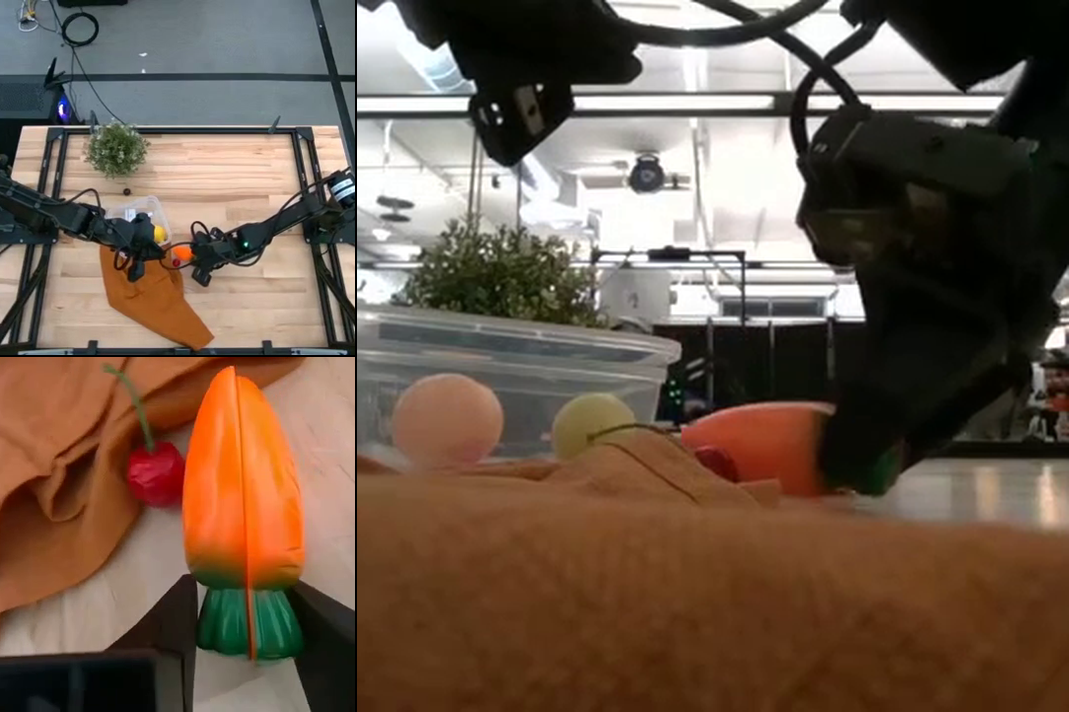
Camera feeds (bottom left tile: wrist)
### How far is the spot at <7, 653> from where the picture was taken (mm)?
About 154 mm from the camera.

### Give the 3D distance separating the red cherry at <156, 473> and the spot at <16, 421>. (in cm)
It's about 8.2 cm.

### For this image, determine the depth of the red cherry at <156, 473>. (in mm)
That's 118 mm.

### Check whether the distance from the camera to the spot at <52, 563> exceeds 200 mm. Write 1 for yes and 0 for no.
0

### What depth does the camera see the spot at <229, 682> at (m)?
Around 0.116 m.

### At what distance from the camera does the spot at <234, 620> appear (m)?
0.080 m.

